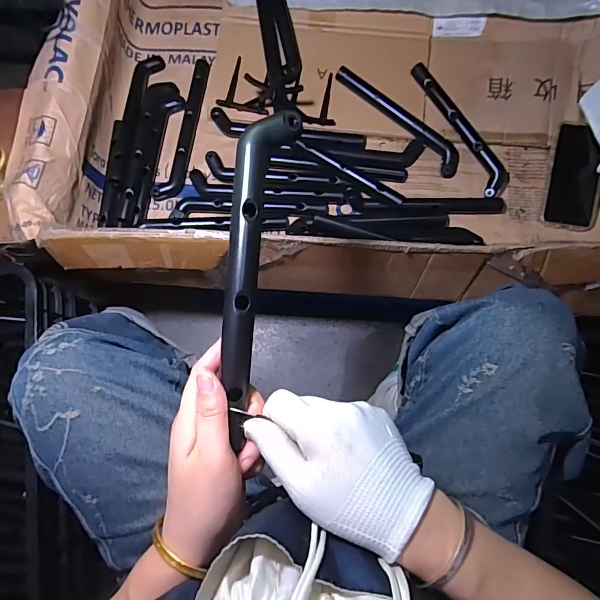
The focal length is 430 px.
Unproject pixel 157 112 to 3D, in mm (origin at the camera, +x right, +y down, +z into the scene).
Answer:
(-227, -297, 681)

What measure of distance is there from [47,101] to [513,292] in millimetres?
625

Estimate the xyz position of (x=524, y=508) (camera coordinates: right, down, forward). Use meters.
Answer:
(0.225, 0.211, 0.434)

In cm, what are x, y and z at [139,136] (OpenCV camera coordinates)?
(-24.9, -25.3, 66.0)

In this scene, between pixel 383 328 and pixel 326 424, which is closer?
pixel 326 424

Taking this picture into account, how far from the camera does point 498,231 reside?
2.215ft

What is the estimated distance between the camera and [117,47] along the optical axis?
67.0 cm

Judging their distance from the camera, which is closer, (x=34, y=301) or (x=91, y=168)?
(x=34, y=301)

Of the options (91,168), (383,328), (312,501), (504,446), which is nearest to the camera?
(312,501)

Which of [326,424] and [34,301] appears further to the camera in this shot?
[34,301]

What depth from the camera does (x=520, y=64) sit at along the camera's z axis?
2.301ft

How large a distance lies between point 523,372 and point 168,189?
554 millimetres

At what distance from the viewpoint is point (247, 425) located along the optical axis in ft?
0.966

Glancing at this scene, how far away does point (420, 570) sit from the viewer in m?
0.260

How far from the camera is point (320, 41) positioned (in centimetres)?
71.7

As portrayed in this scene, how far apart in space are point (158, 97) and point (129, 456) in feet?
1.822

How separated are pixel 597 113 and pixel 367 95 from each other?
0.345m

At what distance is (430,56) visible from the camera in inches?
27.88

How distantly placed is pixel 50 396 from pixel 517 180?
72.2 centimetres

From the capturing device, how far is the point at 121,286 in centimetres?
86.7

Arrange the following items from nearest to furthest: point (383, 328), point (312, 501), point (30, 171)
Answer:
point (312, 501)
point (30, 171)
point (383, 328)

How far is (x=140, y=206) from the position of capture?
663 mm

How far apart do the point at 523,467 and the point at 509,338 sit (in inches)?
4.94
